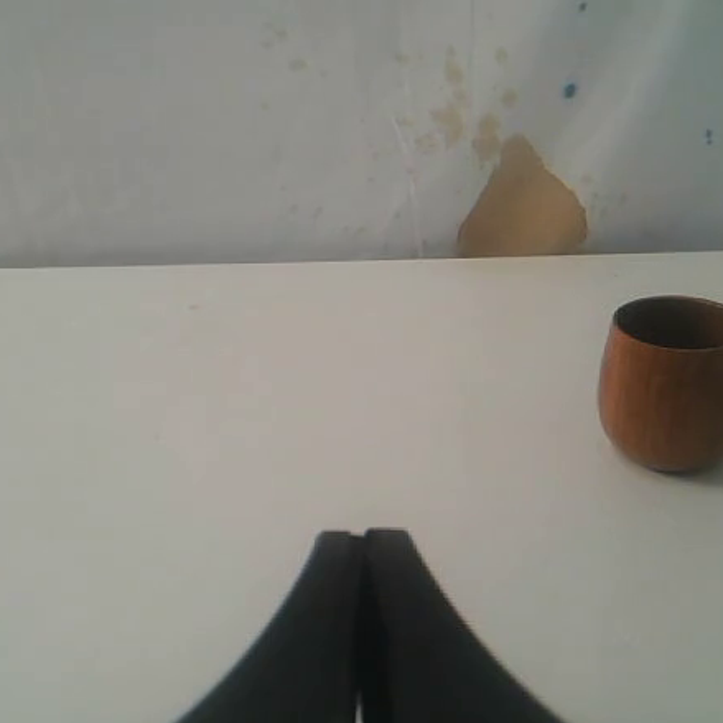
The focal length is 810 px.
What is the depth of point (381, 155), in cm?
69.3
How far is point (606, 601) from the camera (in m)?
0.348
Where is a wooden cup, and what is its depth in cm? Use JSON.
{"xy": [677, 354], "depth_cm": 38.1}
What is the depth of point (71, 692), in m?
0.331
